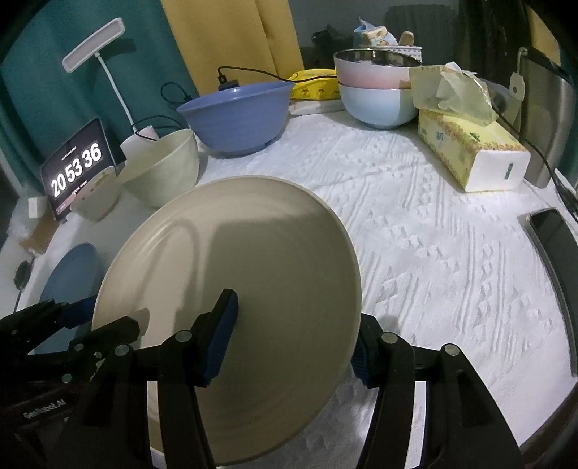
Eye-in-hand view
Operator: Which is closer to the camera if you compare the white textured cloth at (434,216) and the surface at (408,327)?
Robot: the surface at (408,327)
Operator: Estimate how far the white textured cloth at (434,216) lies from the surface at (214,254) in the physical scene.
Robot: 0.180 metres
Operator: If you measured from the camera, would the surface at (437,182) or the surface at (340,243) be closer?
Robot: the surface at (340,243)
